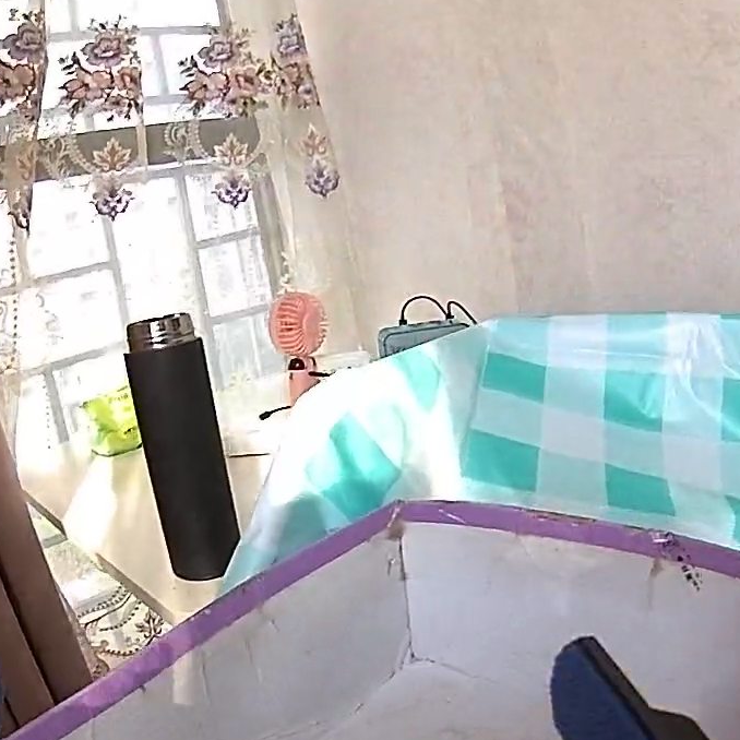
<question>Drawing a vertical line through the pink fan, how many of the black flask and the pink fan lie strictly to its right in the picture: one or none?</question>
<answer>none</answer>
<question>Which half of the photo should I crop off to remove the black flask, right or left?</question>
<answer>left</answer>
<question>To bring the camera into contact with one of the pink fan or the black flask, which needs less travel?</question>
<answer>the black flask</answer>
<question>If a robot cleared objects in order of distance from the camera, nearest first, would the pink fan be cleared before the black flask?</question>
<answer>no</answer>
